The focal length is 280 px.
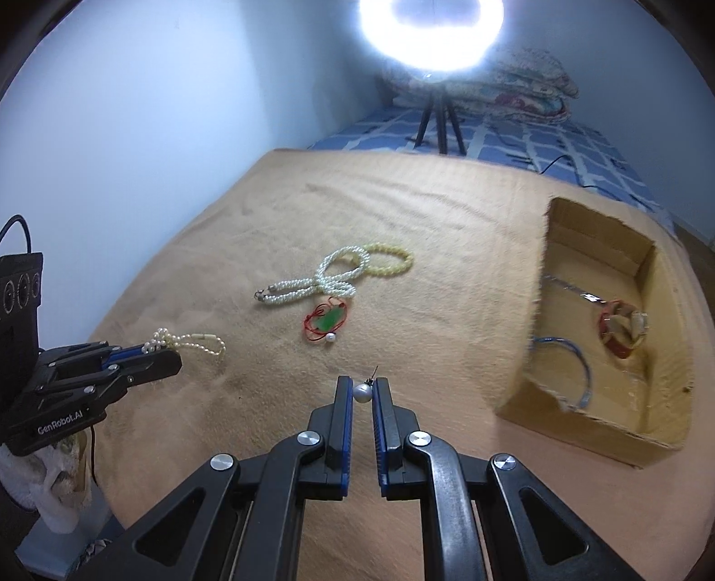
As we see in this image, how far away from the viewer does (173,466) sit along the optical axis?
18.0cm

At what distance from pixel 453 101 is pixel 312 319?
1044mm

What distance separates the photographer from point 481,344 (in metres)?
0.221

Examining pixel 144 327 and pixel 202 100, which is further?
pixel 202 100

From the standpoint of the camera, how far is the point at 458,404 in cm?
19.1

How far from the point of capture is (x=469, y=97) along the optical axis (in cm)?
80.9

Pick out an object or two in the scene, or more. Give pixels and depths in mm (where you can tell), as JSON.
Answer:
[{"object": "white pearl necklace", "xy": [309, 288]}, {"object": "tan blanket", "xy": [401, 213], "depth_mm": 373}, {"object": "red strap watch", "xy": [620, 329]}, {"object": "yellow bead bracelet", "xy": [392, 263]}, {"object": "blue bangle", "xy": [582, 363]}, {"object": "cardboard box", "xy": [555, 403], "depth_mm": 121}]

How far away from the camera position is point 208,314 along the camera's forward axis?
0.304 metres

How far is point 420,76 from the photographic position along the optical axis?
0.462 meters

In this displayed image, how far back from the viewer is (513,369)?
0.647 feet

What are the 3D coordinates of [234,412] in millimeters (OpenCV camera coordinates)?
(-111, 107, 215)

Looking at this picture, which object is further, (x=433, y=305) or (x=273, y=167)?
(x=273, y=167)

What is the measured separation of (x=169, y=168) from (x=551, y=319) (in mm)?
646

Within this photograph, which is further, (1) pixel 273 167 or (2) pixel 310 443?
(1) pixel 273 167

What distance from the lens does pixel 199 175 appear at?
1.598 ft

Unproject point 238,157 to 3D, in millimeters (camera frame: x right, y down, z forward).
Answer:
(-275, -316, 560)

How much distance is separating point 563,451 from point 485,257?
0.716ft

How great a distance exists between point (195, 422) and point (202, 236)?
33.3cm
